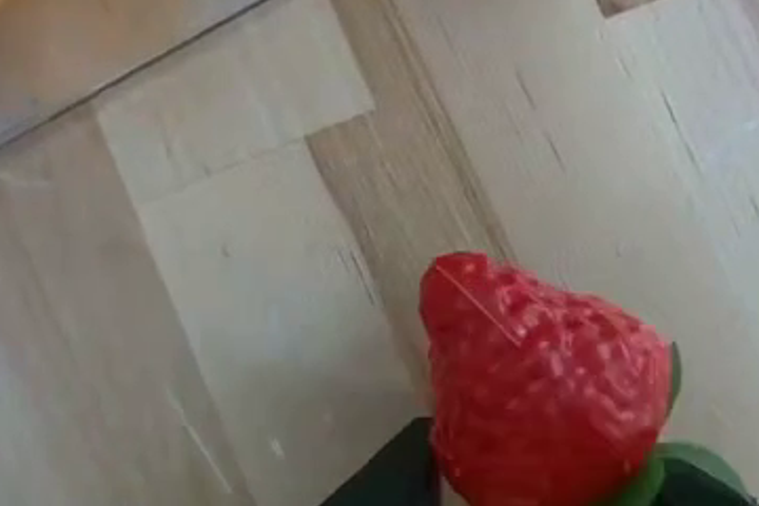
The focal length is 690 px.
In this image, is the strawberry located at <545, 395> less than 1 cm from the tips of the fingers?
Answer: No.
